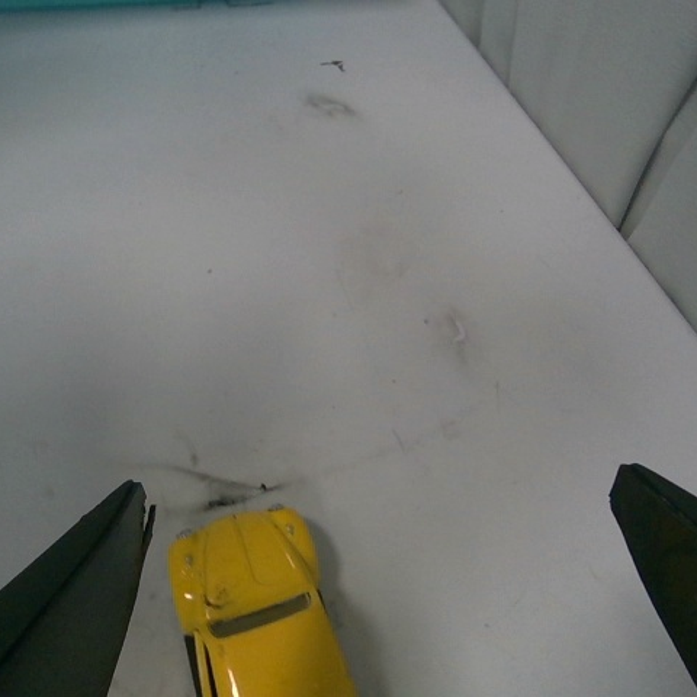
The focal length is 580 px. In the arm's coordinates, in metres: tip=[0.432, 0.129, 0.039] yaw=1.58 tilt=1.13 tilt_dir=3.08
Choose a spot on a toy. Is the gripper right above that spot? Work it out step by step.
Toy: pixel (253, 596)
Spot straight below the gripper: (292, 590)
Error right in the picture ≈ -0.011 m
Error up in the picture ≈ -0.002 m
Picture right, in the arm's axes = (cos(yaw), sin(yaw)) = (cos(1.58), sin(1.58)) = (-0.009, 1.000)
Picture up, in the arm's axes = (-sin(yaw), cos(yaw)) = (-1.000, -0.009)
Move = error right * picture right + error up * picture up = -0.011 * (-0.009, 1.000) + (-0.002) * (-1.000, -0.009) = (0.002, -0.011) m
New position = tip + move = (0.432, 0.129) + (0.002, -0.011) = (0.434, 0.118) m
Length of the move = sqrt(0.002^2 + (-0.011)^2) = 0.011 m
Lined up (within 0.02 m)? 0.011 < 0.02, so yes
